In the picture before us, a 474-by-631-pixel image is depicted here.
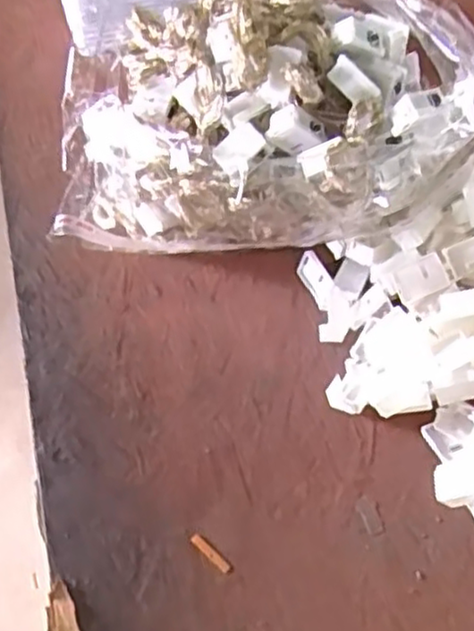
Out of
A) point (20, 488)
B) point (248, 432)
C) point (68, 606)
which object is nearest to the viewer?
point (68, 606)

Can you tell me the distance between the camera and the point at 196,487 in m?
0.35

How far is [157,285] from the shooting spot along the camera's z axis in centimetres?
42.0

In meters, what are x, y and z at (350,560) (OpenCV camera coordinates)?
(0.053, 0.114, 0.335)

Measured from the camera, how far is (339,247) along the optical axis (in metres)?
0.40

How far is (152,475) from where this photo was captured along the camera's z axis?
1.174 feet

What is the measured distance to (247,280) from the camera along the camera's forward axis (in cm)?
42.7

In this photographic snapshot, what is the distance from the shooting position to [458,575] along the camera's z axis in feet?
1.09

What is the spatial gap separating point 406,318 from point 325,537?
0.392 feet

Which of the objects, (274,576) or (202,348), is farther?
(202,348)

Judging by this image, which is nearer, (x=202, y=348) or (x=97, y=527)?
(x=97, y=527)

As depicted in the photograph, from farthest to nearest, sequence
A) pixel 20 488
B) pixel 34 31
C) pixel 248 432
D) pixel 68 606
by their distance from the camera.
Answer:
pixel 20 488
pixel 34 31
pixel 248 432
pixel 68 606

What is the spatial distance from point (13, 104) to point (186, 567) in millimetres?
355

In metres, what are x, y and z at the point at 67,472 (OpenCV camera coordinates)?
(-0.085, 0.078, 0.358)

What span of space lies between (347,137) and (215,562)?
0.21 meters

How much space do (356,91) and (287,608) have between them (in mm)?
243

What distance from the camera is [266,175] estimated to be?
35.7 centimetres

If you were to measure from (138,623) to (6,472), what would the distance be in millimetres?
867

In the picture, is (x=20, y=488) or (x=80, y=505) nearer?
(x=80, y=505)

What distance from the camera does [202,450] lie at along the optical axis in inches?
14.31

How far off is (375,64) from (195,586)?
274 millimetres

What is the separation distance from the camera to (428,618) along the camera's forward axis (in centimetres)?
32.1

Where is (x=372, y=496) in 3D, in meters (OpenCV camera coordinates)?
(0.067, 0.089, 0.352)
